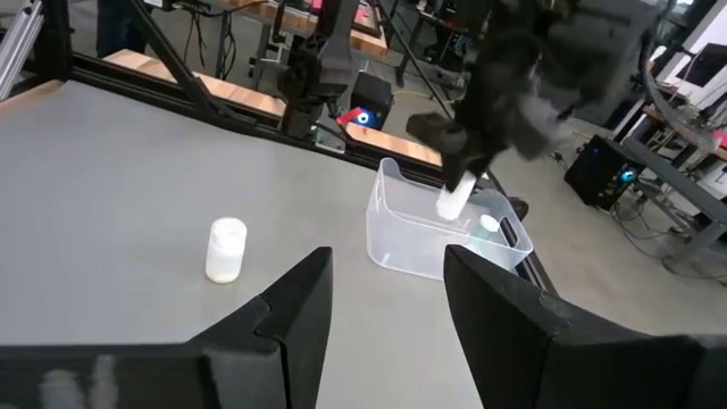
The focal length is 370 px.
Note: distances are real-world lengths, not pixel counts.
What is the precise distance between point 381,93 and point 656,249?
8.217ft

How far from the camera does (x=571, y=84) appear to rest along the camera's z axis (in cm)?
31.0

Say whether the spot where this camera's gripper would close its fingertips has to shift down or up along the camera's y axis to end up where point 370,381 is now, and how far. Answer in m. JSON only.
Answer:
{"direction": "down", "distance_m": 0.142}

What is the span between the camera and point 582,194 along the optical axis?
10.443ft

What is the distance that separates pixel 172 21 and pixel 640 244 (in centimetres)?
340.4

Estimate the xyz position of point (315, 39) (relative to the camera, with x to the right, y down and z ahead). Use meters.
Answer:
(-0.065, -0.231, 0.523)

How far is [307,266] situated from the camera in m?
0.090

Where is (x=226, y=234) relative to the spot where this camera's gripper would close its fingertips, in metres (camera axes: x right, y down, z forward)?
(-0.132, 0.011, 0.223)

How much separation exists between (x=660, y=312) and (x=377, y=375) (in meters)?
2.567

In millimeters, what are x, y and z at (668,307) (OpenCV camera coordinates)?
(1883, 649, 2227)

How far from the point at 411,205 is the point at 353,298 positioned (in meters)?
0.200

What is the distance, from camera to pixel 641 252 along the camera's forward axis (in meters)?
2.709

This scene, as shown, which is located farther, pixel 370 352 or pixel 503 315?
pixel 370 352

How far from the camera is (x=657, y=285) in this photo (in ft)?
7.818

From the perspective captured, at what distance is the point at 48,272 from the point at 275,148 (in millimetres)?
336

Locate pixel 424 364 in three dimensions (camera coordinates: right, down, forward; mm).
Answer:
(62, 159, 359)

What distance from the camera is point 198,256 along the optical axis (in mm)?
373

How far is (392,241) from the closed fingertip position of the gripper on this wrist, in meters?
0.323

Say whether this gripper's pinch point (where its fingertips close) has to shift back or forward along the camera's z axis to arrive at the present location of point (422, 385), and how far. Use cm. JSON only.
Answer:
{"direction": "forward", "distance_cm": 23.0}

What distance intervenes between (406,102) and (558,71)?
10.915ft

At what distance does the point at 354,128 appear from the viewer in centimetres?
71.1

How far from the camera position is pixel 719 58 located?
2968 mm

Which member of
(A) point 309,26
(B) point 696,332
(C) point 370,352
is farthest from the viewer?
(B) point 696,332

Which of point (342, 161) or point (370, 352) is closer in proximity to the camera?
point (370, 352)

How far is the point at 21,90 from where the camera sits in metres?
0.491

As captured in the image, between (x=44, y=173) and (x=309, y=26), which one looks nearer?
(x=44, y=173)

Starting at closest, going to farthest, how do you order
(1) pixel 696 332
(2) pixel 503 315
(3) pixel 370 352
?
(2) pixel 503 315, (3) pixel 370 352, (1) pixel 696 332
